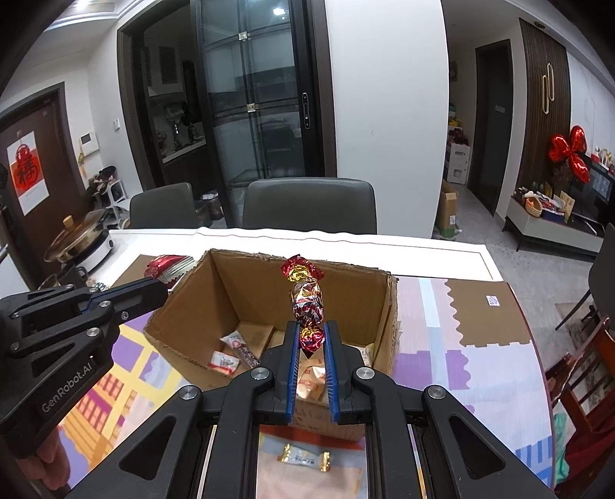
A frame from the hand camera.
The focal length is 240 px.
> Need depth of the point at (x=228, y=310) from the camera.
~1.1 ft
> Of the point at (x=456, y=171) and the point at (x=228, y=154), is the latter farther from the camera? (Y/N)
N
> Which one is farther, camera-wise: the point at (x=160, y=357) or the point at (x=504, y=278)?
the point at (x=504, y=278)
